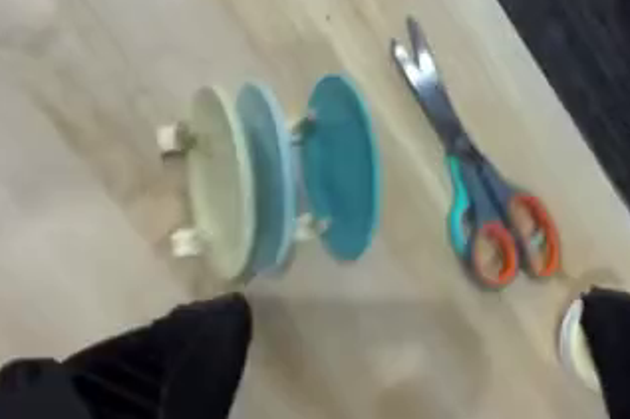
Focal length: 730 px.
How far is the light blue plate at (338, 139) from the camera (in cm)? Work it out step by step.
Actual size ~ 12.0 cm
Edges: (339, 76), (339, 259)
Size in pixels = 259 - 76 = 183 px
Distance = focal length * actual size / size in pixels = 730 * 12.0 / 183 = 47.9 cm
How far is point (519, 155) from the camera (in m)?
0.566
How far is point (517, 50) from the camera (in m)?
0.564
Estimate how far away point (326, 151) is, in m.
0.462
